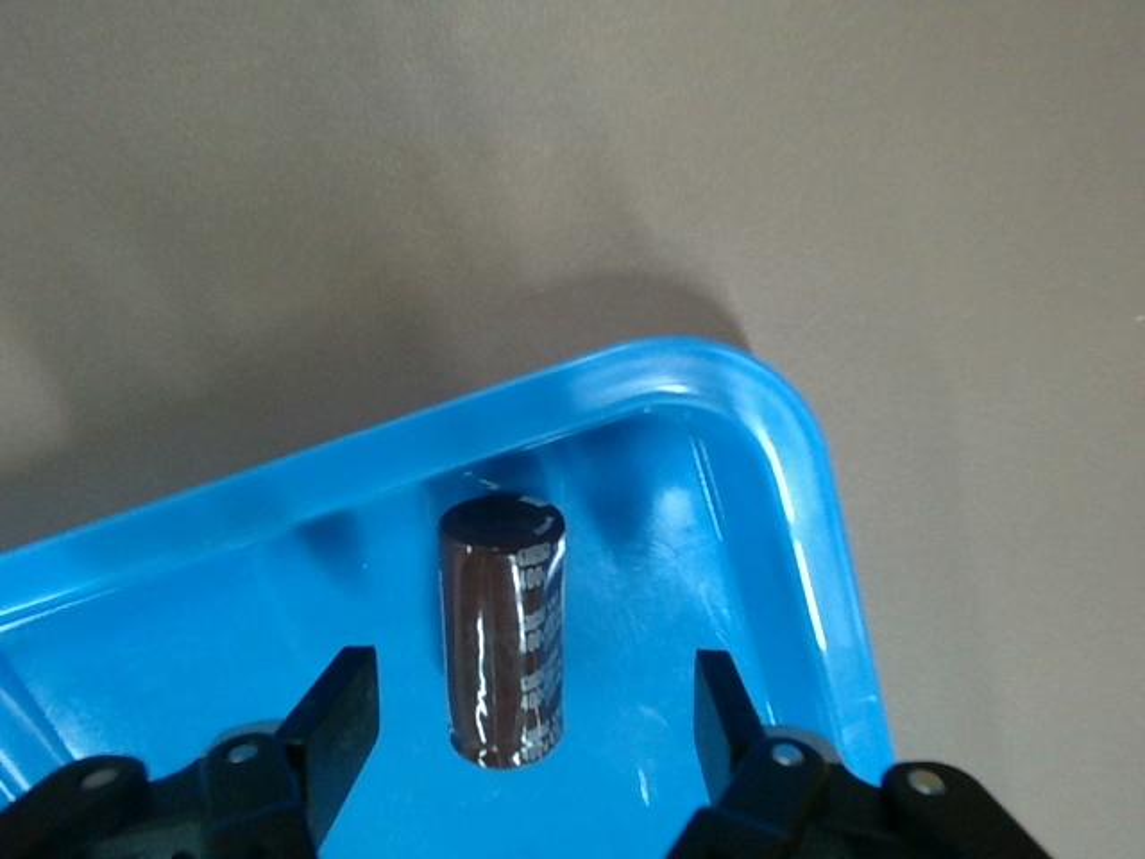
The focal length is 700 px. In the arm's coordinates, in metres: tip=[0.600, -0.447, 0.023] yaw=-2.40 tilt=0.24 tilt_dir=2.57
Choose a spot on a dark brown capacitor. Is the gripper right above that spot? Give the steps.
Dark brown capacitor: pixel (503, 541)
Spot straight below the gripper: (534, 699)
Gap right in the picture ≈ -0.005 m
Gap up in the picture ≈ 0.042 m
Picture right, in the arm's axes = (cos(yaw), sin(yaw)) = (cos(-2.40), sin(-2.40)) = (-0.737, -0.675)
Picture up, in the arm's axes = (-sin(yaw), cos(yaw)) = (0.675, -0.737)
Move = gap right × picture right + gap up × picture up = -0.005 × (-0.737, -0.675) + 0.042 × (0.675, -0.737) = (0.032, -0.028) m
Goal = tip + move = (0.600, -0.447) + (0.032, -0.028) = (0.632, -0.475) m
Distance to move = √(0.032² + (-0.028)²) = 0.043 m
Lined up (within 0.02 m)? 0.043 ≥ 0.02, so no
